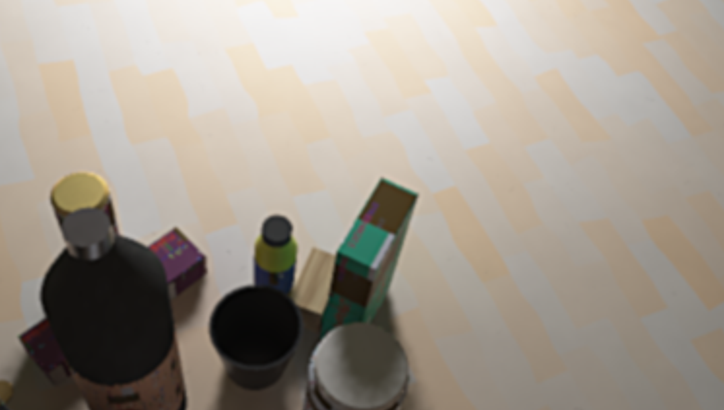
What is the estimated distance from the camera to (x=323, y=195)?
35.74 inches

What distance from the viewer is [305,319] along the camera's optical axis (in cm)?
78.8

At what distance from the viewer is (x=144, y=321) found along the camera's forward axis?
0.533 metres

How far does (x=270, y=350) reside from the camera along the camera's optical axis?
2.561 ft

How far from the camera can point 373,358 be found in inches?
25.74

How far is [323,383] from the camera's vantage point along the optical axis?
635 millimetres

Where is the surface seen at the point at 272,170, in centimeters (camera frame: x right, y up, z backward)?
(-10.8, 4.1, -92.0)

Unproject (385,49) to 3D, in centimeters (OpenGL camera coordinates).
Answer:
(3.2, 21.5, -106.6)

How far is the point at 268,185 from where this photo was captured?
906mm

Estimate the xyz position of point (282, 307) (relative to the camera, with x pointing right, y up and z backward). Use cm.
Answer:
(-7.8, -10.1, -74.4)

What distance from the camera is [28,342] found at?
718 mm

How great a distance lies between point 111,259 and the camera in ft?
1.646
